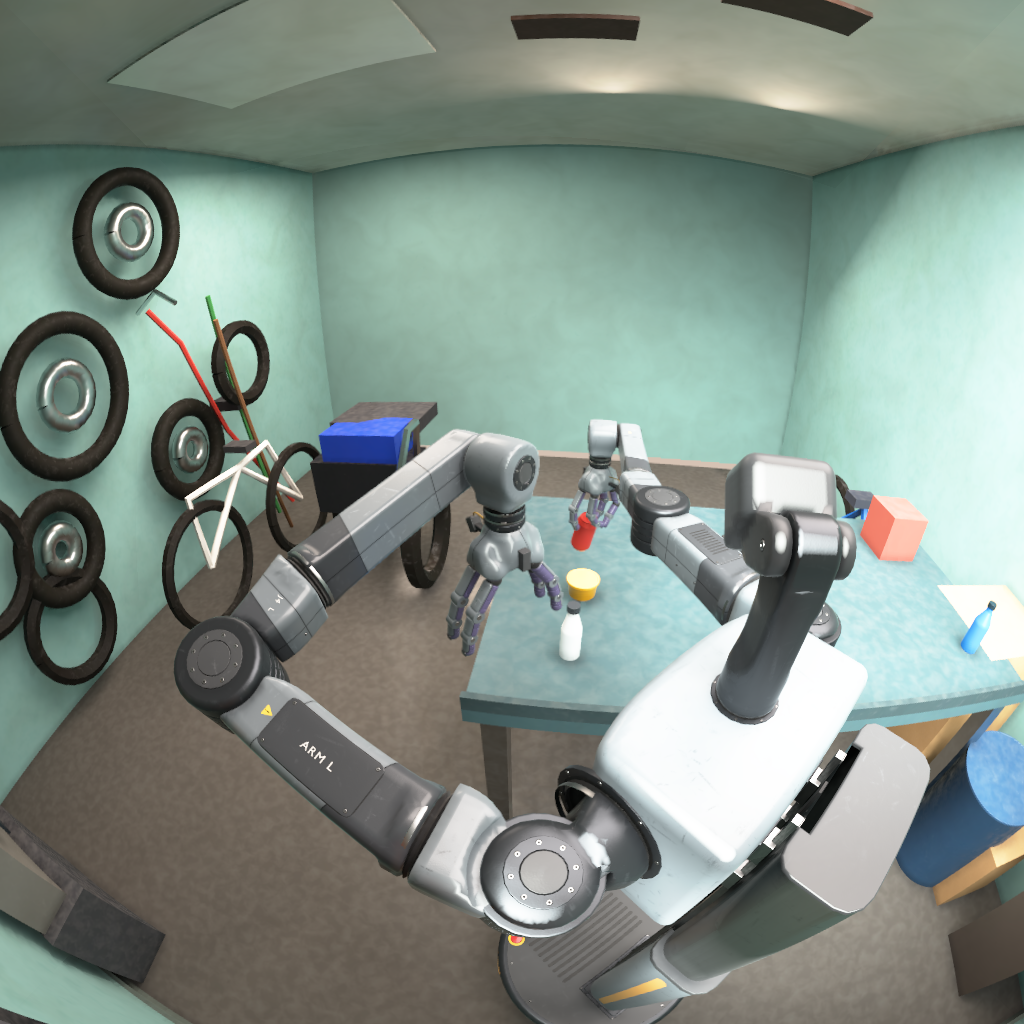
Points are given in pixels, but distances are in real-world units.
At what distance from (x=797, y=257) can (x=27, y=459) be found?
570.1 cm

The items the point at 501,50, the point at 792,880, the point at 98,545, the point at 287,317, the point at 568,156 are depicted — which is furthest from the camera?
the point at 287,317

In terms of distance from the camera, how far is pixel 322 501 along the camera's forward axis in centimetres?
266.5

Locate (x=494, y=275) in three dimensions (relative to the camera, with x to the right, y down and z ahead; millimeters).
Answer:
(-160, -2169, 4028)

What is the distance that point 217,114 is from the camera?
1668 millimetres

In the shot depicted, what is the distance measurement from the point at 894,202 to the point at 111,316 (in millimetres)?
4892

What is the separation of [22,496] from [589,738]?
119.20 inches

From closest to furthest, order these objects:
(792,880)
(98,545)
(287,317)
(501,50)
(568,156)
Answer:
(792,880)
(501,50)
(98,545)
(568,156)
(287,317)

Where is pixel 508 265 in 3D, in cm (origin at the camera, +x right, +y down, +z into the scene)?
(-3.2, -224.2, 396.5)

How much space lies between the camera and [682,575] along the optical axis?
2.436 ft

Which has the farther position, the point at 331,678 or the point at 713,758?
the point at 331,678

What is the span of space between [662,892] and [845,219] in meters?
4.25

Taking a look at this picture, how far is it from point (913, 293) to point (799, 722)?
10.226ft

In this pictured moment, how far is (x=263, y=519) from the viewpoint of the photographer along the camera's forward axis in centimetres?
363.3

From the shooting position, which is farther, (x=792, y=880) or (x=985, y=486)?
(x=985, y=486)

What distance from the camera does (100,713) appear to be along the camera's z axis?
1.77 metres

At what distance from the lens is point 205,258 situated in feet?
8.53

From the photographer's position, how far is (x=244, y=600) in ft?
1.48

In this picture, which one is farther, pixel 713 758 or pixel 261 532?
pixel 261 532

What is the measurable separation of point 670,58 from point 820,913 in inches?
110.36

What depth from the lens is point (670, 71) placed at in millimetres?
1603

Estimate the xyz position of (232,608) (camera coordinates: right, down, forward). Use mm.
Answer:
(-1674, 578, 2496)

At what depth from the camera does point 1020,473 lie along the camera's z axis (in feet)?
4.14
